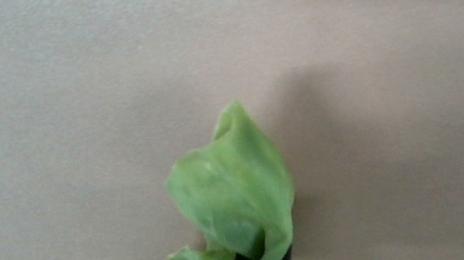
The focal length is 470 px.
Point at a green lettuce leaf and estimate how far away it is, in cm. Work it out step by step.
Location: (236, 203)
Endpoints: (173, 199), (291, 212)
Size in pixels = √((291 - 173)² + (212 - 199)²) = 119 px
True size ≈ 3.4 cm
Depth = focal length · true size / size in pixels = 470 · 3.4 / 119 = 13.4 cm
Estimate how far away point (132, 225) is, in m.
0.186
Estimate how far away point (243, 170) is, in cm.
12.6
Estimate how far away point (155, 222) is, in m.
0.184
